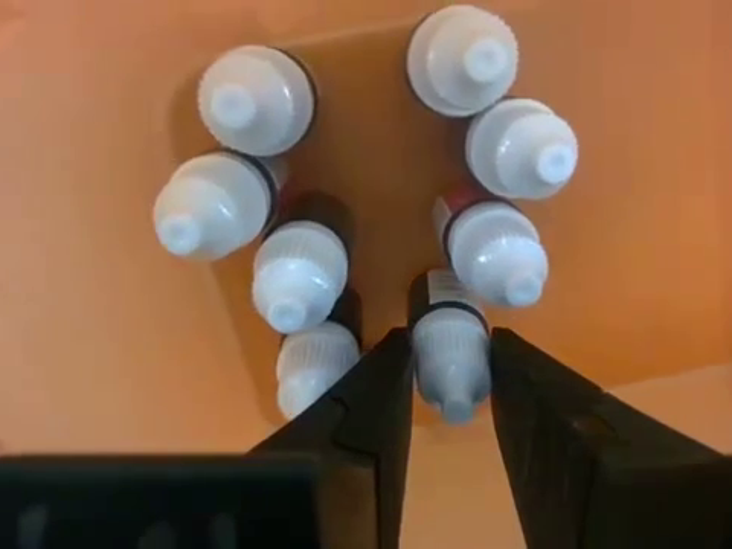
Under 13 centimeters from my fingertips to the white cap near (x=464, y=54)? Yes
